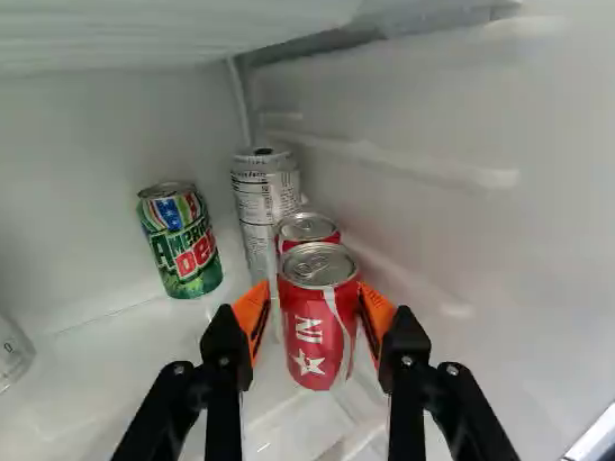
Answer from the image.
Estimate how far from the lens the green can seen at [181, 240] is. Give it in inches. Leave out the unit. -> 10.6
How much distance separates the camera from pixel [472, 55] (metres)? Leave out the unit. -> 0.127
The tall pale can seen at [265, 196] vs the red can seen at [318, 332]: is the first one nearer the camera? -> no
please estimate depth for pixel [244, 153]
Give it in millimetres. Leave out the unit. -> 253
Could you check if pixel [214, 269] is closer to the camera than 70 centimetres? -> yes
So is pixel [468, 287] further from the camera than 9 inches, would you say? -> no
